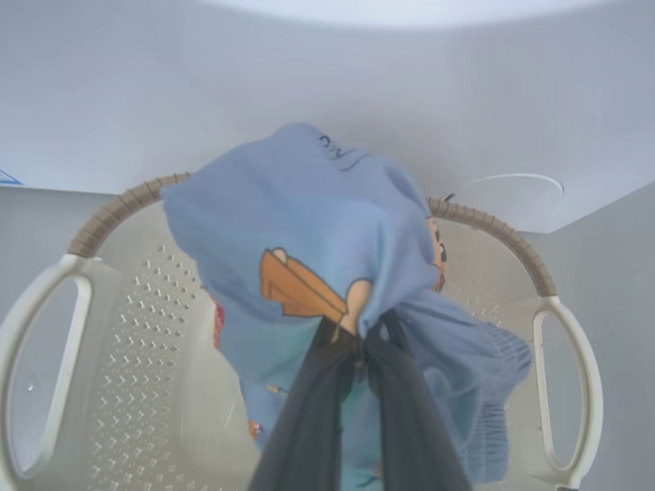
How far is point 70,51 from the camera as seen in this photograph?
0.177 m

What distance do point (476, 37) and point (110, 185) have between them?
30.3 cm

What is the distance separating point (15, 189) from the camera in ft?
1.099

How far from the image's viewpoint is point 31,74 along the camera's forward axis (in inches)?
7.58

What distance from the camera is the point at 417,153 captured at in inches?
9.35

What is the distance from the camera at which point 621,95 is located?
0.555 feet

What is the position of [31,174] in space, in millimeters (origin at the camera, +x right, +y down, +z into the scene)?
(-241, -58, 300)

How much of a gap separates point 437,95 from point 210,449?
30.4 centimetres

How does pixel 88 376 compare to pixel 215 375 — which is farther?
pixel 215 375

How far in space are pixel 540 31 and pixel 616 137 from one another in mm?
118

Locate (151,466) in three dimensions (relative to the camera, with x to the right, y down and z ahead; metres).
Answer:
(-0.119, 0.150, 0.231)

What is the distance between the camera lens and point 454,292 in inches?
11.03

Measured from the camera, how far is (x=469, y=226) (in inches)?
8.93

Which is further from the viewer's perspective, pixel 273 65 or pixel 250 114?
pixel 250 114

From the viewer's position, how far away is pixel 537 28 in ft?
0.465

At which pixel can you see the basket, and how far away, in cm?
[138,326], 24.0 cm

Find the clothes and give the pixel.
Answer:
[316, 226]

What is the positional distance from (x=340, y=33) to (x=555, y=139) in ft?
0.520

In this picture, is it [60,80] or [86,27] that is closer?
[86,27]
